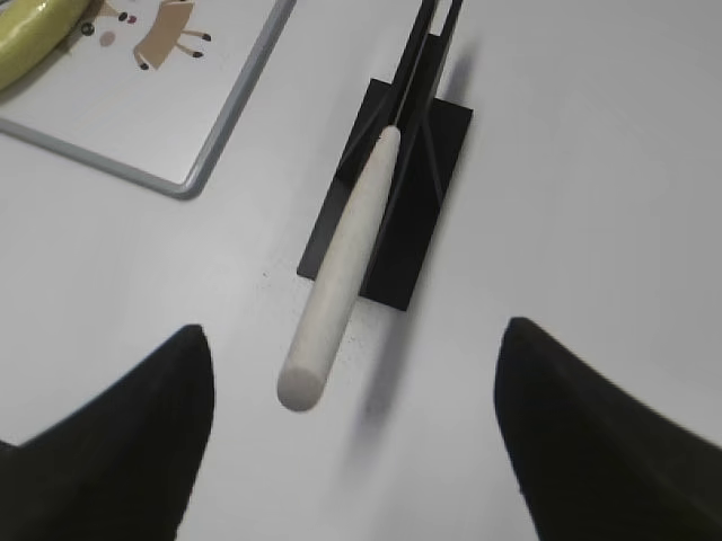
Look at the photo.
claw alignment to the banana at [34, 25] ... left by 22.0 cm; up by 5.5 cm
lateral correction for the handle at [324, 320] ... left
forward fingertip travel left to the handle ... 8.7 cm
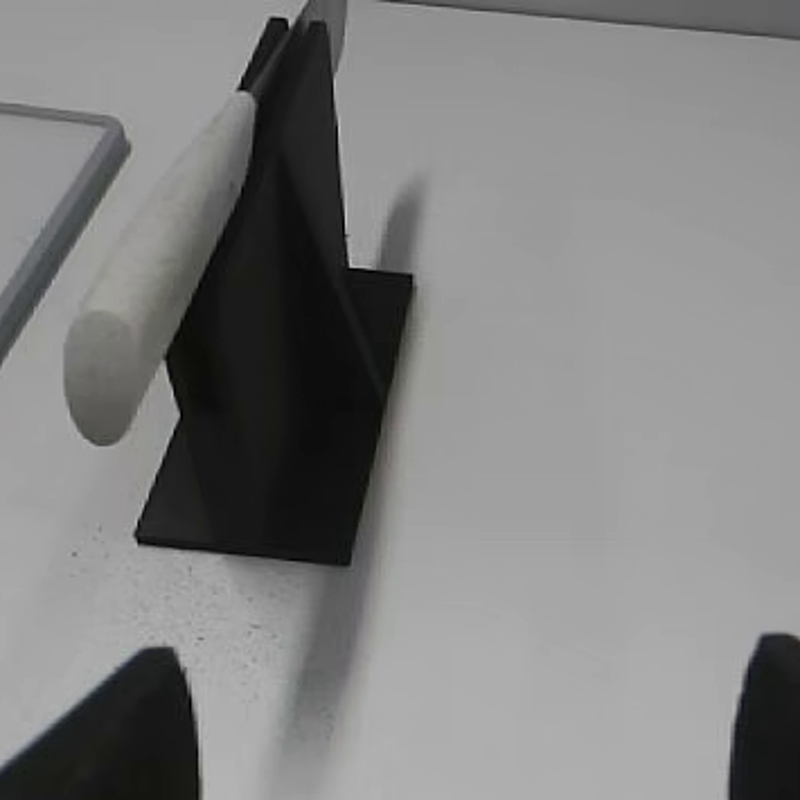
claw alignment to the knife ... left by 7.7 cm; up by 0.6 cm
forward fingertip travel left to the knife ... 15.6 cm
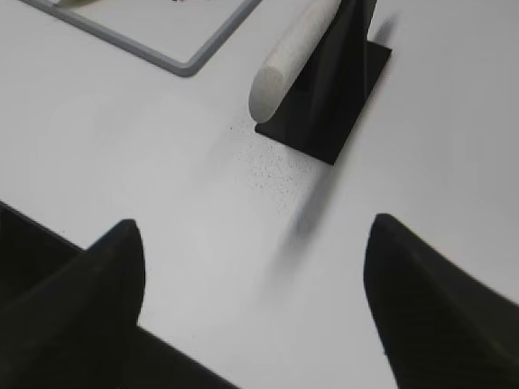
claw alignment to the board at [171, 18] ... left by 8.4 cm; up by 1.4 cm
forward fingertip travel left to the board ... 39.5 cm
